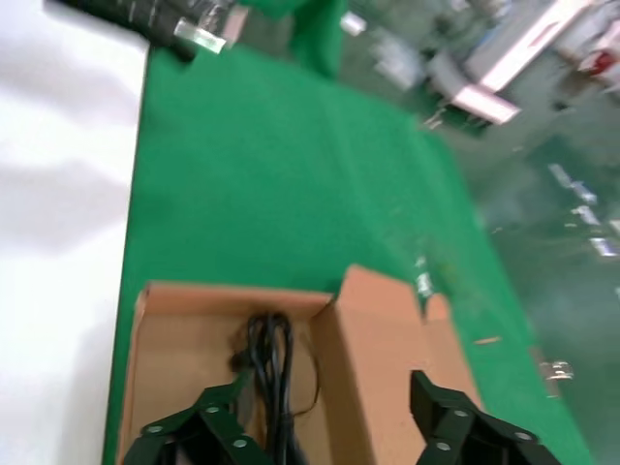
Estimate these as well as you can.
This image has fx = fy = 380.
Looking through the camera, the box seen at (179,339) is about 0.334 meters away.
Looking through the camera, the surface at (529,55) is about 2.449 meters away.
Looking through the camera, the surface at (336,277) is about 0.465 meters away.
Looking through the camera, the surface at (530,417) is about 0.491 meters away.
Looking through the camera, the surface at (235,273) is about 0.399 meters away.
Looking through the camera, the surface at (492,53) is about 2.529 meters away.
